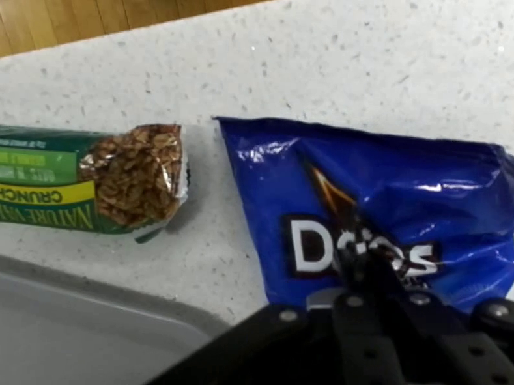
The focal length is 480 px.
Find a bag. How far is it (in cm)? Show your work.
Pixel: (68, 180)
Edge pixels: (30, 224), (37, 129)
Span in the image = sqrt((37 - 30)**2 + (224 - 129)**2) = 95 px
Actual span ~ 4.2 cm
Distance = focal length * actual span / span in the image = 480 * 4.2 / 95 = 21.2 cm
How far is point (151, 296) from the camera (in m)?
0.241
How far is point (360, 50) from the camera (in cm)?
18.4
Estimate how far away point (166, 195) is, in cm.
20.1
